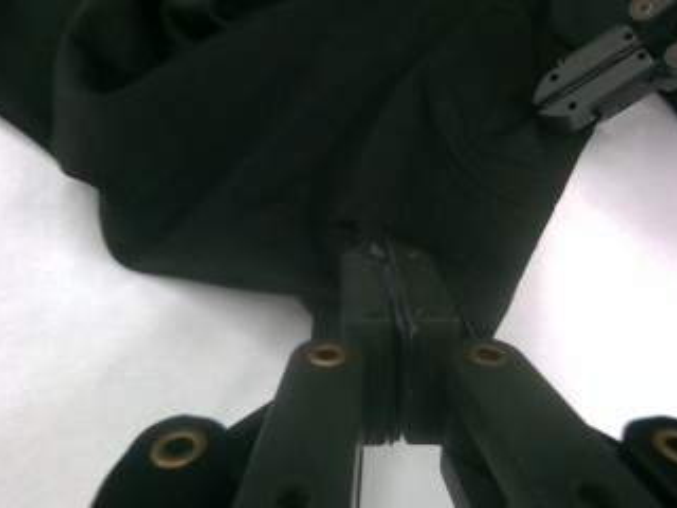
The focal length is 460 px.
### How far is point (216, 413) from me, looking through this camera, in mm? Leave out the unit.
120

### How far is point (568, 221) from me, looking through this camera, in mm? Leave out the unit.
187

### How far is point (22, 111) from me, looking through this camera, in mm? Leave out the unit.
134

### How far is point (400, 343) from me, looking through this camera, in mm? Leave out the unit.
76

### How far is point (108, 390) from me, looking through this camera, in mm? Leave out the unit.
115

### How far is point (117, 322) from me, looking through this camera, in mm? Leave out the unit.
122

